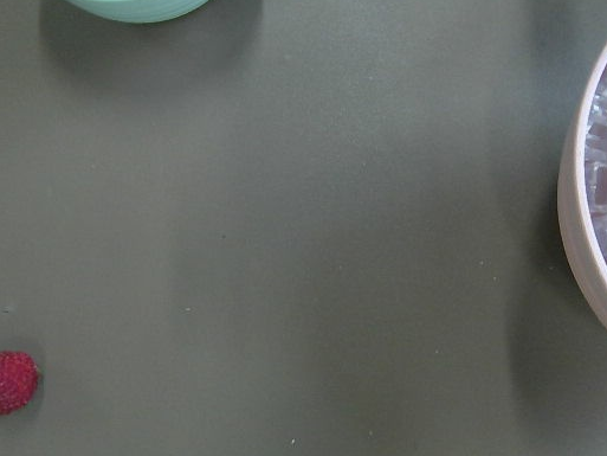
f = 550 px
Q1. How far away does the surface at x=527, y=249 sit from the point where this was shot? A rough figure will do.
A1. About 29 cm

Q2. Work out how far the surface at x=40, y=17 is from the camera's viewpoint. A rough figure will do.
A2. About 34 cm

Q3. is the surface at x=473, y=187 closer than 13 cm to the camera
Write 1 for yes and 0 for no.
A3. 0

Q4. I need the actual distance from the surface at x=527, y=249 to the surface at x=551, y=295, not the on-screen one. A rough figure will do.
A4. About 3 cm

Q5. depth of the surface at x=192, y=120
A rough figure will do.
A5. About 32 cm

